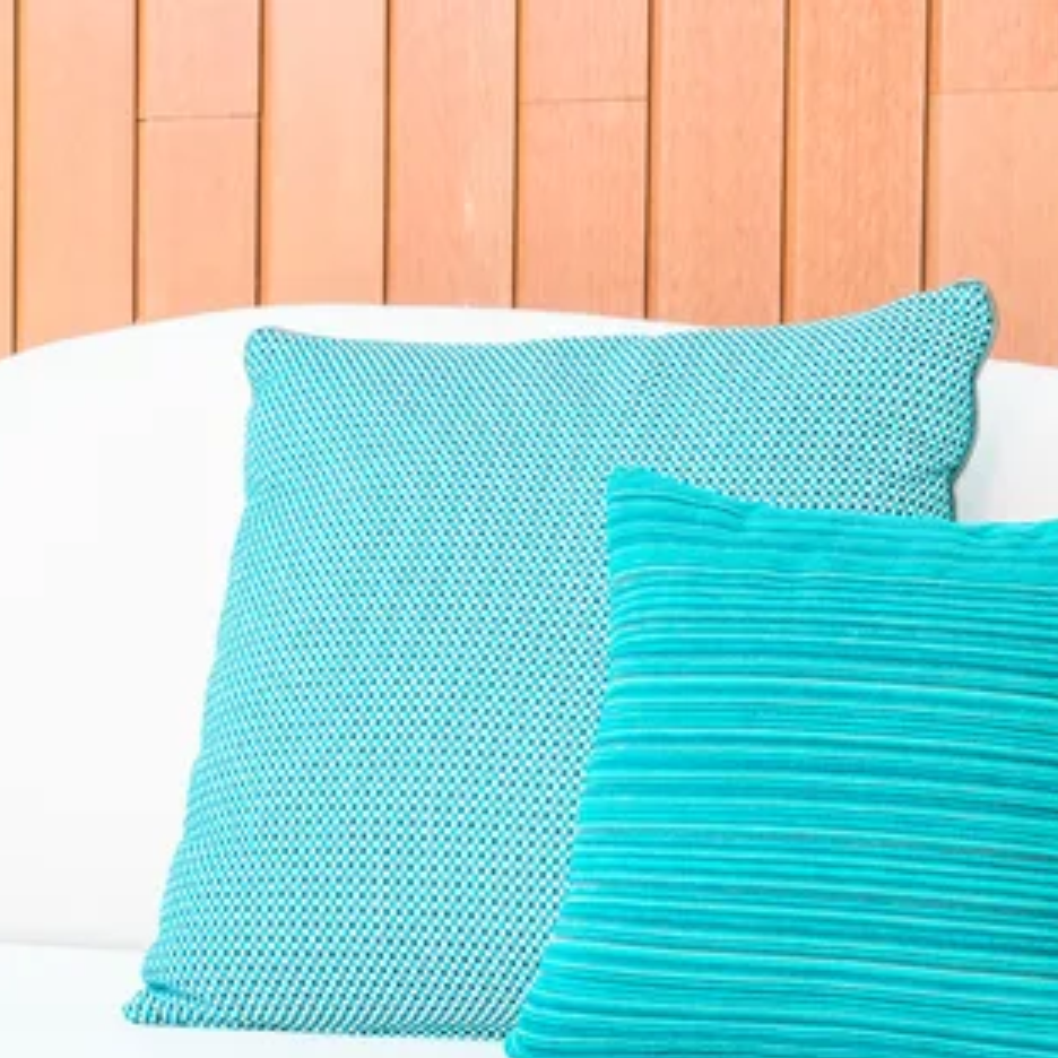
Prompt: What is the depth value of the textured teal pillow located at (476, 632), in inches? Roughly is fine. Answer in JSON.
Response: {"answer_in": 110}

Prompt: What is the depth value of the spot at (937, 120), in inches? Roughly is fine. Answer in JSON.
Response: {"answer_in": 130}

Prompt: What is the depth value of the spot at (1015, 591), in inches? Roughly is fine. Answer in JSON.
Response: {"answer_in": 100}

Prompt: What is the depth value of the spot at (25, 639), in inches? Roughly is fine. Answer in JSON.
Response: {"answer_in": 124}

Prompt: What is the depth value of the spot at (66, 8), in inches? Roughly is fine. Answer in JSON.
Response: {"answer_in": 139}

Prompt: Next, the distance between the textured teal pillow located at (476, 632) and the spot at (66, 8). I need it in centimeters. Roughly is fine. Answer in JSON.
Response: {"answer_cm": 108}

